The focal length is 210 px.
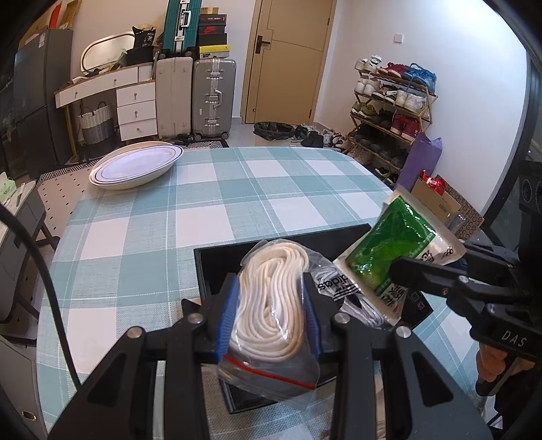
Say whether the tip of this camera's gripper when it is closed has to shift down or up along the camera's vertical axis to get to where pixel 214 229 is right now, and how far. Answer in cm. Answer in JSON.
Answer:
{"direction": "up", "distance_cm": 2.9}

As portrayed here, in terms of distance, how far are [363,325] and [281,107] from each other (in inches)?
100.15

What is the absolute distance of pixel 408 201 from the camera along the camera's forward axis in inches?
4.83

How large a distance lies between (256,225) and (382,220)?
188mm

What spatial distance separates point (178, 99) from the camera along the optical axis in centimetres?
133.1

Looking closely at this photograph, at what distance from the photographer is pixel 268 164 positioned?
0.446m

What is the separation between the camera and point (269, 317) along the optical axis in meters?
0.100

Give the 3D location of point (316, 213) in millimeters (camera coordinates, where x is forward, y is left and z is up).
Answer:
(333, -75, 18)

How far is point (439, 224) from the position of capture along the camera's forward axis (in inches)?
4.18

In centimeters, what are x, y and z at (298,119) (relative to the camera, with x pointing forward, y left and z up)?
(235.5, -35.9, 131.6)

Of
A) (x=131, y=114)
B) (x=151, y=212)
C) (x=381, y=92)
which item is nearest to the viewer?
(x=151, y=212)

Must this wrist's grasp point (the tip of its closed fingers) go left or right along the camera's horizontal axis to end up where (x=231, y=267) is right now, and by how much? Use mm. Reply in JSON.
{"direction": "left", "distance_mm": 33}

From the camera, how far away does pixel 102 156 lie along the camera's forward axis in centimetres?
131.5

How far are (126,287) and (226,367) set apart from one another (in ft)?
0.547

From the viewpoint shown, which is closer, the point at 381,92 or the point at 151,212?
the point at 151,212

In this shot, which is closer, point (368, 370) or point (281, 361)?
point (368, 370)

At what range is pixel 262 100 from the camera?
2041 millimetres

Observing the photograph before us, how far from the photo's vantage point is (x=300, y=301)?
107 millimetres

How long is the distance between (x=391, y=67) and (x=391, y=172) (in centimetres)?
84.7

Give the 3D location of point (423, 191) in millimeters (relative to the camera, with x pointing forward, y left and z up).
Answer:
(1008, -938, 208)

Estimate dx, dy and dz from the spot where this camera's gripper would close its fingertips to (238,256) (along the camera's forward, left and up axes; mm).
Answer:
(37, 26, 9)

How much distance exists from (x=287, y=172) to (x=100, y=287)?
0.394 m

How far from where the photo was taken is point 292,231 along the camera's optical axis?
0.293m

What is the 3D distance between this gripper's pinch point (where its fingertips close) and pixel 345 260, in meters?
0.064

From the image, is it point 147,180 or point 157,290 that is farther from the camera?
point 147,180

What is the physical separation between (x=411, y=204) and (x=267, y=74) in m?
2.349

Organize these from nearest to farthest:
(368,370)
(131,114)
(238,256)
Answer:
(368,370), (238,256), (131,114)
